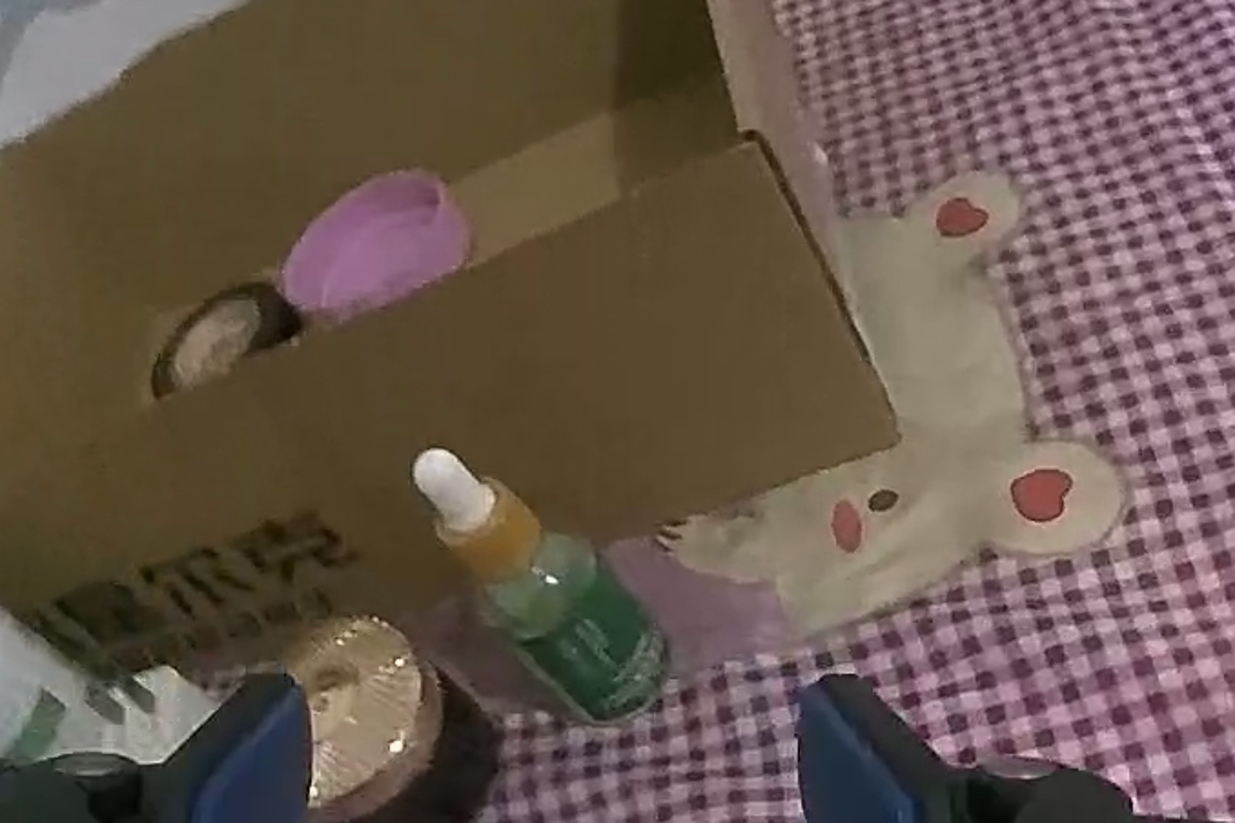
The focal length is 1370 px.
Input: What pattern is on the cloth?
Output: Small checks
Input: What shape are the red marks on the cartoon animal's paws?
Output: Heart-shaped
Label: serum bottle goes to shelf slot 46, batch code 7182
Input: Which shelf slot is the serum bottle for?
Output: The serum bottle goes to shelf slot 46.
Input: How wide does the green dropper bottle near 560,601 measure? Measure in m. Roughly is fine.
Output: About 0.03 m.
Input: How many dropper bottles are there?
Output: There is one dropper bottle.
Input: I need to know which is nearer the camera, the thing near 365,714 or the purple lid near 374,239.
Output: The thing near 365,714.
Input: Could you estimate how far the open cardboard box near 569,416 is from the camera? Measure in m. Roughly is fine.
Output: About 0.33 m.
Input: Camera-to-green dropper bottle near 560,601 range? Measure in m. Roughly is fine.
Output: About 0.30 m.
